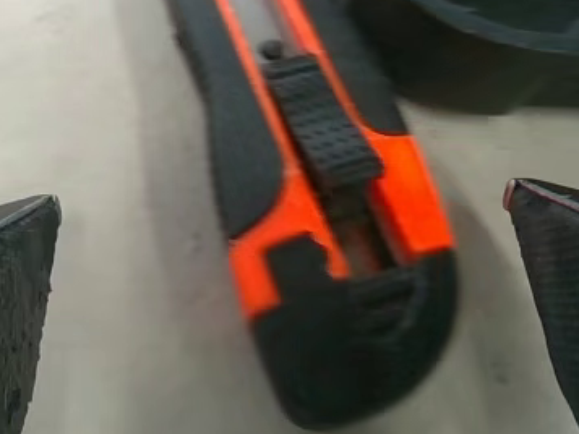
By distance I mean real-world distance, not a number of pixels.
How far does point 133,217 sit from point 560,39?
0.254 ft

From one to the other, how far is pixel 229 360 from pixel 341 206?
1.17 inches

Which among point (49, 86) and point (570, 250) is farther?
point (49, 86)

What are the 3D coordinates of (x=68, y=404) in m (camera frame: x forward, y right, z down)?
(0.094, -0.033, 0.028)

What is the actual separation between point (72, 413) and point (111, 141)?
48 millimetres

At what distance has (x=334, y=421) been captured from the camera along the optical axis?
90 mm

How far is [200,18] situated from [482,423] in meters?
0.08

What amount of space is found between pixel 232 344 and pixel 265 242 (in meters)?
0.02

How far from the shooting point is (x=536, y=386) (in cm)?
10.3

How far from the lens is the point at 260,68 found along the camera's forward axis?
11.0 centimetres

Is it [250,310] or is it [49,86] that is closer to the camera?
[250,310]

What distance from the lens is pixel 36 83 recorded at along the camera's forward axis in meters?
0.12

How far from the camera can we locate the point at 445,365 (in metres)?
0.10

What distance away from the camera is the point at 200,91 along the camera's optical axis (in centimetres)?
11.6

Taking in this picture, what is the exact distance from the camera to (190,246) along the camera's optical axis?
0.11 m

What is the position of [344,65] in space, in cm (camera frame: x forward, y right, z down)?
(11.2, 0.9, -2.7)

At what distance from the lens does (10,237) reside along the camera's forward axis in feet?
0.26

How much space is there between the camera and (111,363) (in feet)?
0.32

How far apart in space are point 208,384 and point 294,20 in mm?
65

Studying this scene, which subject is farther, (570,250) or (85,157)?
(85,157)

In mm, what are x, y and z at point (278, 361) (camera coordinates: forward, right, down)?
(91, -2, 20)
